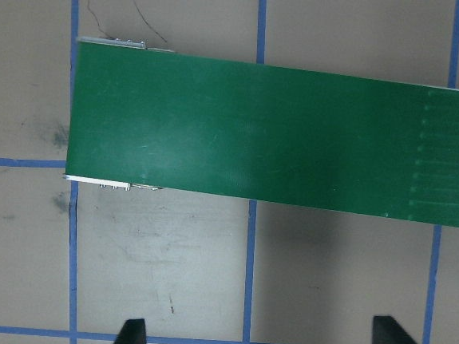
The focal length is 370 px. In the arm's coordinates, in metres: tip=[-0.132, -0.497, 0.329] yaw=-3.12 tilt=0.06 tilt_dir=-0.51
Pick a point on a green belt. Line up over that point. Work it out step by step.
Green belt: at (162, 119)
Where the gripper would land: (249, 216)
Offset right in the picture ≈ -0.097 m
Offset up in the picture ≈ 0.122 m
Picture right, in the arm's axes = (cos(yaw), sin(yaw)) = (cos(-3.12), sin(-3.12)) = (-1.000, -0.022)
Picture up, in the arm's axes = (-sin(yaw), cos(yaw)) = (0.022, -1.000)
Move = offset right × picture right + offset up × picture up = -0.097 × (-1.000, -0.022) + 0.122 × (0.022, -1.000) = (0.100, -0.120) m
Target = tip + move = (-0.132, -0.497) + (0.100, -0.120) = (-0.032, -0.617) m
Length of the move = √(0.100² + (-0.120)²) = 0.156 m
Lined up already (within 0.02 m)? 0.156 ≥ 0.02, so no
